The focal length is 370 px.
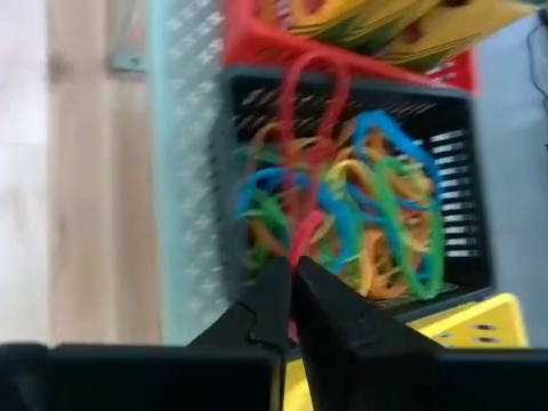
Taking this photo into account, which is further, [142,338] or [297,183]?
[142,338]

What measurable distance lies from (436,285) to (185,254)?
137mm

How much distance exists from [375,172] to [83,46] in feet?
0.853

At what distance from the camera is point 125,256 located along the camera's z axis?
0.954 feet

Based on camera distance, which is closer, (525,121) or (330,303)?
(330,303)

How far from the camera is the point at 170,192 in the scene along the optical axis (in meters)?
0.179

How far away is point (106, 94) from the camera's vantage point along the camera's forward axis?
0.992 feet

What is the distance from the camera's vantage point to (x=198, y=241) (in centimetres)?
18.2

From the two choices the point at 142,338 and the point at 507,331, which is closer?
the point at 507,331

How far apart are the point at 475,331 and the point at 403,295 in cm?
6.0

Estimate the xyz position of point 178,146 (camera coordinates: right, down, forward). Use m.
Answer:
(-0.048, -0.030, 0.185)

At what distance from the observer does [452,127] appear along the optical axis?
0.229 meters

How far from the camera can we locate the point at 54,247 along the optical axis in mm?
267

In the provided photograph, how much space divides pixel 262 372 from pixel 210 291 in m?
0.151

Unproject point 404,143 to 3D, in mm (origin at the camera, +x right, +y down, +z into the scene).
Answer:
(74, -35, 215)

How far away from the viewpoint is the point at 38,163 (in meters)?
0.269

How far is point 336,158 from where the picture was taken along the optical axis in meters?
0.191
